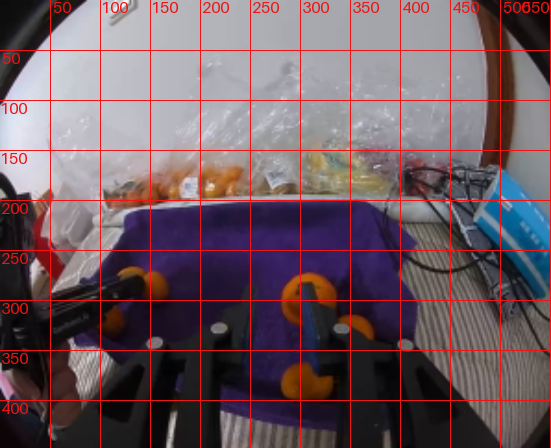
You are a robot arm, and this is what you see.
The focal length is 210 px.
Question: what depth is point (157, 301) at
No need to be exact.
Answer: Roughly 19 cm from the viewpoint.

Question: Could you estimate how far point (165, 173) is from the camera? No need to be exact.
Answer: That's 39 cm.

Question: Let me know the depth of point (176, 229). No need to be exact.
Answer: About 28 cm.

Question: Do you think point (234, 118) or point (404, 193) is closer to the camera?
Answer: Point (404, 193) sits closer.

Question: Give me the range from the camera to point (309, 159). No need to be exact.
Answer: Looks like 27 cm.

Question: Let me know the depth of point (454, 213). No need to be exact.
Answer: It's about 19 cm away.

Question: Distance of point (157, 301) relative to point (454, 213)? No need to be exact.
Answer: I'd say 36 cm.

